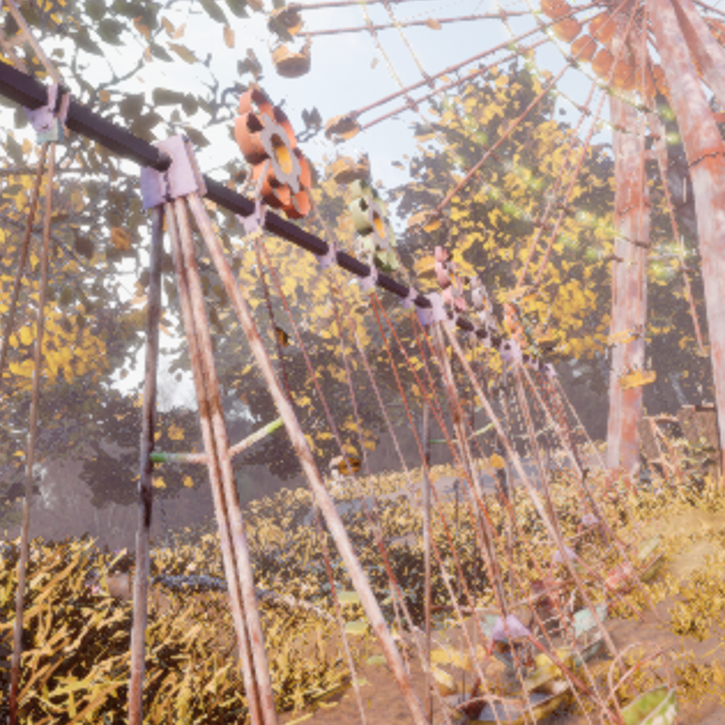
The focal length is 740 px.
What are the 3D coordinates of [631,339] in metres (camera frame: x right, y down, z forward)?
(13.03, -1.18, 34.40)

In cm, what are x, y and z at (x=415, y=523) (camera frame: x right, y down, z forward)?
(326, 921, 4320)

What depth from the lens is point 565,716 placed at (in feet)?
38.5

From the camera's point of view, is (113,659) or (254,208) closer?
(254,208)

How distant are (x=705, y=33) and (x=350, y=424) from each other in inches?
1165

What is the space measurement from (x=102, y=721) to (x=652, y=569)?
1326cm

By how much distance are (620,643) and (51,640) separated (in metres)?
9.99

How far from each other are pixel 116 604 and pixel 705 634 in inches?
415

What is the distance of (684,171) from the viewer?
40.5m

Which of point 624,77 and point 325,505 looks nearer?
point 325,505

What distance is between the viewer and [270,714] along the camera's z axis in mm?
4329

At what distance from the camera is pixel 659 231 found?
6882cm

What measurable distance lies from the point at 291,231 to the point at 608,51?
39390 mm

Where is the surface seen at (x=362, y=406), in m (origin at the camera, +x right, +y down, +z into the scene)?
(0.20, 2.71, 48.54)

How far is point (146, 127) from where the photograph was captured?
23265 millimetres

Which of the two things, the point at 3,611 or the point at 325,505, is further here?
the point at 3,611

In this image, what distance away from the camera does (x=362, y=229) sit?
851 centimetres

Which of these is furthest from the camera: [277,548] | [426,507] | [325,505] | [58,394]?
[58,394]

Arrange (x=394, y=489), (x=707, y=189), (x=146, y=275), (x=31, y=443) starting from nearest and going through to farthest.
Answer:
1. (x=31, y=443)
2. (x=146, y=275)
3. (x=707, y=189)
4. (x=394, y=489)

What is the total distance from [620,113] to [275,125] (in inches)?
1454

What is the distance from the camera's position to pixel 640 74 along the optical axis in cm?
3734

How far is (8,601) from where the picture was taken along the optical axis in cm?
1150

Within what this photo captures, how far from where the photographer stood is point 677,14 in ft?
123
